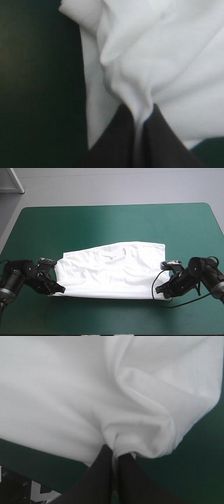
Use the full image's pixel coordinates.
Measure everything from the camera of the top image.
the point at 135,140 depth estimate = 106 millimetres
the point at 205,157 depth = 203 millimetres
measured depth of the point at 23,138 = 198 millimetres
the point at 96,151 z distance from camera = 84 millimetres
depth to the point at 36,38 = 175 millimetres
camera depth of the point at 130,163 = 97 millimetres
